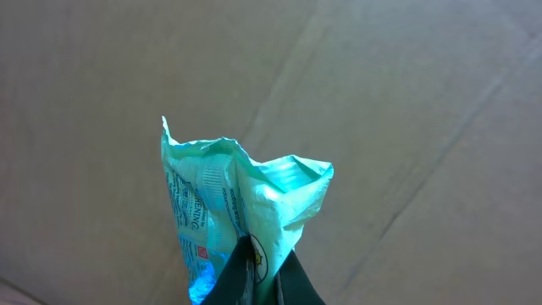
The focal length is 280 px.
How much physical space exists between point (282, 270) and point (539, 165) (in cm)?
24.3

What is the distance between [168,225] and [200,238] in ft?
0.52

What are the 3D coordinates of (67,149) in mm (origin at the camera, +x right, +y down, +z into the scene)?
(-184, -2, 249)

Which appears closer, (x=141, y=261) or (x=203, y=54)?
(x=203, y=54)

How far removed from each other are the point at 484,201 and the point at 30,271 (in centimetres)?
42.2

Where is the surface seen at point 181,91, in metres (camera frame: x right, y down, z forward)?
(-0.072, -0.050, 0.228)

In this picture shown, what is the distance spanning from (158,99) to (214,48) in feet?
0.21

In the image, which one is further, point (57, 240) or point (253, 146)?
point (57, 240)

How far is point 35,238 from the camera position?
0.27 m

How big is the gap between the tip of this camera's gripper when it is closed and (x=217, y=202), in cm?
2.5

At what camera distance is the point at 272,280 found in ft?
0.25

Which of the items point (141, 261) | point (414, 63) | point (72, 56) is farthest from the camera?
point (141, 261)

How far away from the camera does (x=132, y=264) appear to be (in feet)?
0.85

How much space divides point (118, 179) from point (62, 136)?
6.5 centimetres

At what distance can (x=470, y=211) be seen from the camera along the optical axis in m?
0.22

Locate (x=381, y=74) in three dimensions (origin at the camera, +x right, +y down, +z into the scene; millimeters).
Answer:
(86, -59, 208)

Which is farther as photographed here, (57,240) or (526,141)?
(57,240)

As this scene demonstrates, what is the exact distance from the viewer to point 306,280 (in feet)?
0.21

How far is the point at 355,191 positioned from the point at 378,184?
0.02 metres

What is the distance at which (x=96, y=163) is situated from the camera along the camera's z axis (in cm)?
24.8

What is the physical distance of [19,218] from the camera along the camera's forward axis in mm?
266

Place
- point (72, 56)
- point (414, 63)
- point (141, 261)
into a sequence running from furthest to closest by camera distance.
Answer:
point (141, 261), point (72, 56), point (414, 63)

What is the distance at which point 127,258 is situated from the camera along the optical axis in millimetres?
259

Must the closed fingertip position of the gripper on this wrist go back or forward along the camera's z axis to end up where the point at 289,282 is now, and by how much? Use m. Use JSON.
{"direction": "back", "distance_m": 0.031}

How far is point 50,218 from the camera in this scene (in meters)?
0.26

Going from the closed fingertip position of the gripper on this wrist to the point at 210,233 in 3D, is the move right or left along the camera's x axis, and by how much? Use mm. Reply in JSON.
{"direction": "left", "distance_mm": 22}

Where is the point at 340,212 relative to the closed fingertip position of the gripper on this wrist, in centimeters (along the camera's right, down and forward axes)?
(6.0, 1.7, 13.7)
